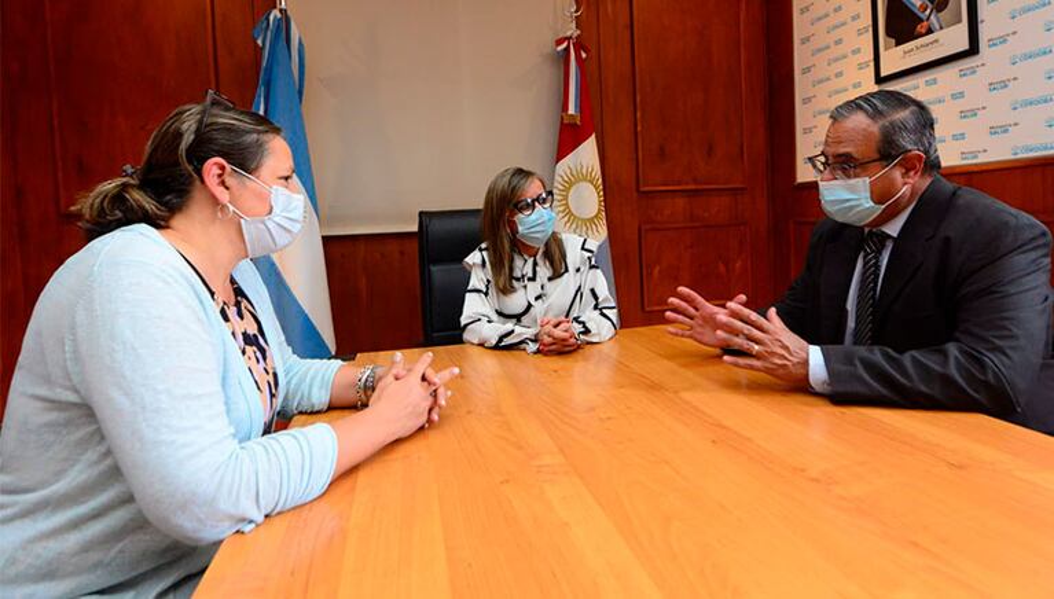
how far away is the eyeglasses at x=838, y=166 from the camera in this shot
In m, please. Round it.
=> 1.4 meters
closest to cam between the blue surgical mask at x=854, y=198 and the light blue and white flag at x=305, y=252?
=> the blue surgical mask
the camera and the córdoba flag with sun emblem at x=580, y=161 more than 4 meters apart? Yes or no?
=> no
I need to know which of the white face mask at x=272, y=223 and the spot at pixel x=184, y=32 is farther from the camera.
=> the spot at pixel x=184, y=32
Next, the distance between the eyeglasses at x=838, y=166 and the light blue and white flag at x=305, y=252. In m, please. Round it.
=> 1.7 meters
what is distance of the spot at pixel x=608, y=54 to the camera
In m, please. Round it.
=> 3.0 meters
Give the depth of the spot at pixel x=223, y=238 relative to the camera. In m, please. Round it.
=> 1.1 meters
